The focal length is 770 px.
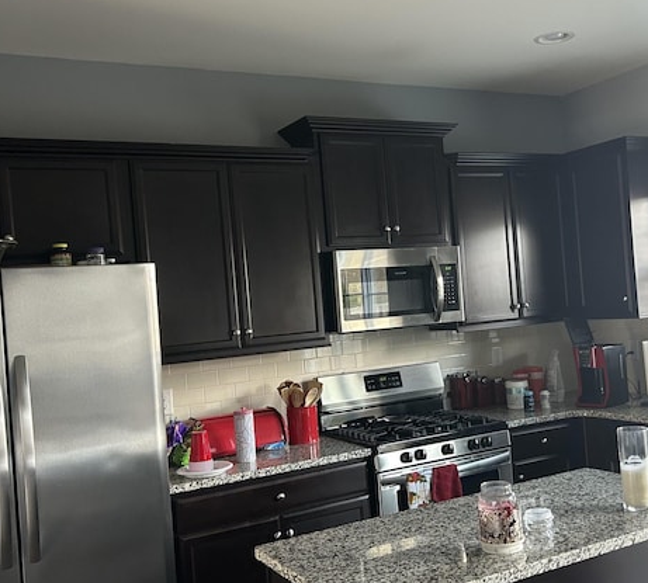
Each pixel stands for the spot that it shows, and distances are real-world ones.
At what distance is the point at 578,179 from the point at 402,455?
2.04 m

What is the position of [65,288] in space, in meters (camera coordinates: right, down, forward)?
(-0.94, -0.01, 2.76)

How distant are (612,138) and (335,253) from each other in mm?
2088

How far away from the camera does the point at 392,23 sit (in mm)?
3391

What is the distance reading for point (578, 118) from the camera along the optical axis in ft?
16.2

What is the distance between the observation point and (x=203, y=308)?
347cm

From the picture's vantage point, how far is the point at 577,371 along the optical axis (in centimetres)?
482

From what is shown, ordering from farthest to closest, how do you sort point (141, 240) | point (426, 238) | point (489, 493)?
point (426, 238) → point (141, 240) → point (489, 493)

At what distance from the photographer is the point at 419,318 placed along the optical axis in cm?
409

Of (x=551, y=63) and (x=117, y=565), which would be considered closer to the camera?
(x=117, y=565)

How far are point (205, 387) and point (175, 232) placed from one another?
819 mm

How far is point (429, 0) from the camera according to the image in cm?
316

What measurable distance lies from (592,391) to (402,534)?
2.55m

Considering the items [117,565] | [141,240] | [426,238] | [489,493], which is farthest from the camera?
[426,238]

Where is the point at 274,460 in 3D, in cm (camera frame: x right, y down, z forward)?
(-22, 76, 347)

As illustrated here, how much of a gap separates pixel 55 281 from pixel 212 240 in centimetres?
92

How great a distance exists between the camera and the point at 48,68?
11.5 feet

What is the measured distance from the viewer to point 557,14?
3.47 meters

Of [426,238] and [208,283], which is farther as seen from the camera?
[426,238]

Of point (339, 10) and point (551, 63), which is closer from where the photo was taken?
point (339, 10)

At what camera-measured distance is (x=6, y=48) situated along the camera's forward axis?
11.0ft

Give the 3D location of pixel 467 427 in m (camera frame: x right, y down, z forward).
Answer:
(0.71, 0.68, 3.84)

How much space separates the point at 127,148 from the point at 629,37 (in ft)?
8.34
